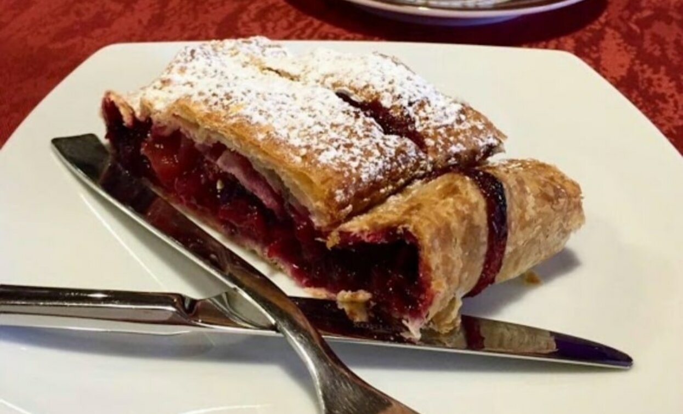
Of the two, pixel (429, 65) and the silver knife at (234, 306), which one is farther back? Pixel (429, 65).
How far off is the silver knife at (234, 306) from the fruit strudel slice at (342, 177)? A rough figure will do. 2 inches.
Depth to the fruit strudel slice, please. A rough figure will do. 13 inches.
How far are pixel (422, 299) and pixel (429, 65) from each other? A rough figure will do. 5 inches.
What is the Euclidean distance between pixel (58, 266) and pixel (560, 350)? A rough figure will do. 6 inches.
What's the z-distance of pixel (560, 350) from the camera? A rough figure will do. 12 inches.
